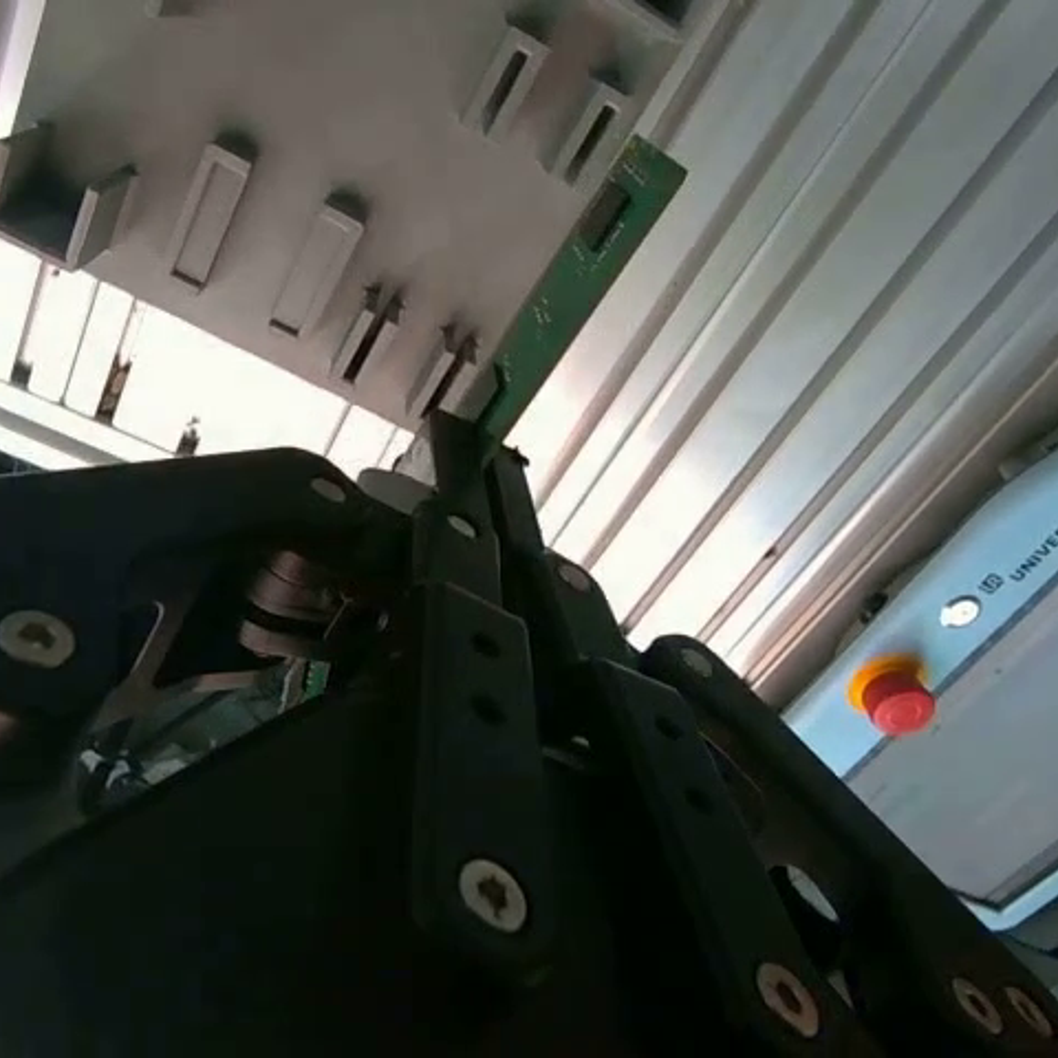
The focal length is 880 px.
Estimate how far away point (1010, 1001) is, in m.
0.09
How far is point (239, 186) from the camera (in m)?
0.33
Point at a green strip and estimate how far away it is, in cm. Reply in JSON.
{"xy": [644, 177], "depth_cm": 14.9}
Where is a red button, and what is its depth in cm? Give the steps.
Location: (900, 706)
Edges: (877, 677), (920, 731)
Size in the image = sqrt((920 - 877)^2 + (731 - 677)^2) = 69 px
Physical size ≈ 3.2 cm
Distance from the camera = focal length * physical size / size in the image = 880 * 3.2 / 69 = 40.8 cm
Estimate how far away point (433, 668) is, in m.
0.09
